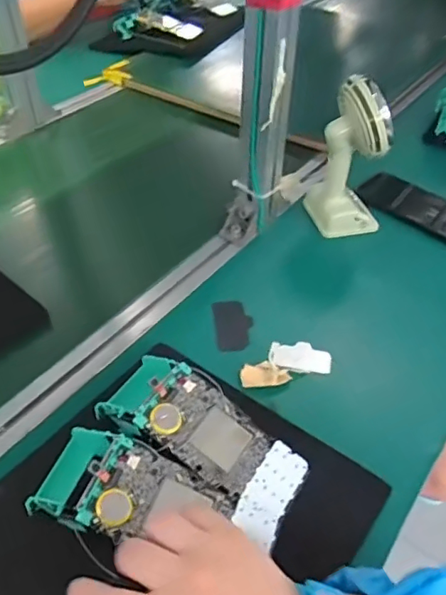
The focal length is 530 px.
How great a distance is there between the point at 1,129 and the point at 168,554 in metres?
0.743

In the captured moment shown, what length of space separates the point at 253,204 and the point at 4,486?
1.360ft

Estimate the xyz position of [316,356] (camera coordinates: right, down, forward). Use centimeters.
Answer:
(9.3, 6.0, 53.0)

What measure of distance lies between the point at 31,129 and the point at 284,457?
2.242 feet

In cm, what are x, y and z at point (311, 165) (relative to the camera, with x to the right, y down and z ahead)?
(13.0, -19.1, 78.7)

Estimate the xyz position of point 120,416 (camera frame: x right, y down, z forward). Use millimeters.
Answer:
(-81, 94, 418)

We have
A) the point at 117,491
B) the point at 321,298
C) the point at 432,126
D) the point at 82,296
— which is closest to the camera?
the point at 117,491

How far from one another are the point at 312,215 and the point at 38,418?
414 mm

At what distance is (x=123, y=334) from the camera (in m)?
0.552

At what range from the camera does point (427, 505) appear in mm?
1144

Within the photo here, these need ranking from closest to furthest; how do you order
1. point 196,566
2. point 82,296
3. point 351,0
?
point 196,566 < point 82,296 < point 351,0

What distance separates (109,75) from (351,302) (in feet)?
2.151

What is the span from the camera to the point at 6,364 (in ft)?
1.836

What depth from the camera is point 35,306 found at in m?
0.572

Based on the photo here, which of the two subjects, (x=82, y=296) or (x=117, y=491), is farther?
(x=82, y=296)

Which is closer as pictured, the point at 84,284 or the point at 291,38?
the point at 291,38

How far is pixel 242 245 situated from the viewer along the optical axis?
26.21 inches

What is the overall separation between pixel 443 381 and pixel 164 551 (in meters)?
0.365

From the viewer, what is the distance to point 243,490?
0.404 m

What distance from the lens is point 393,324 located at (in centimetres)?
59.5

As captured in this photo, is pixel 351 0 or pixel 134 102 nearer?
pixel 134 102

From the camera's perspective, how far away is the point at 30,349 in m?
0.567

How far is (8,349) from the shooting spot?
562mm
